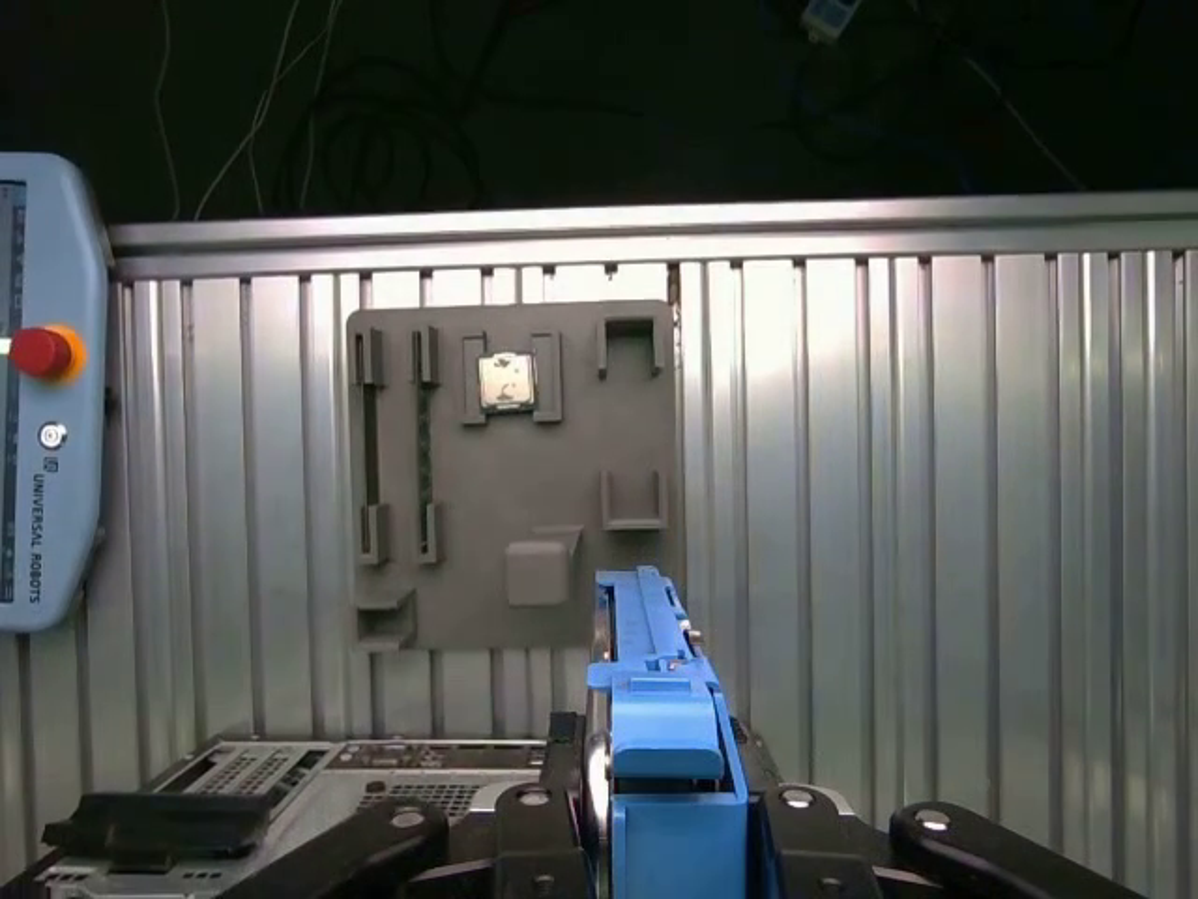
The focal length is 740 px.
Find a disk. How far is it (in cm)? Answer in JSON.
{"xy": [648, 731], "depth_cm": 11.7}
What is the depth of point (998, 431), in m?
0.47
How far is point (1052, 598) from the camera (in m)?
0.47
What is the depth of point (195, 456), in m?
0.48
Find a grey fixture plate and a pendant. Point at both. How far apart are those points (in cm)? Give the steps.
Grey fixture plate: at (515, 469), depth: about 46.7 cm
Pendant: at (40, 373), depth: about 43.1 cm
Difference in the image plane: about 28.2 cm
Depth difference = 46.7 - 43.1 = 3.6 cm
Straight-line distance = sqrt(difference in the image plane^2 + depth difference^2) = sqrt(28.2^2 + 3.6^2) = 28.4 cm
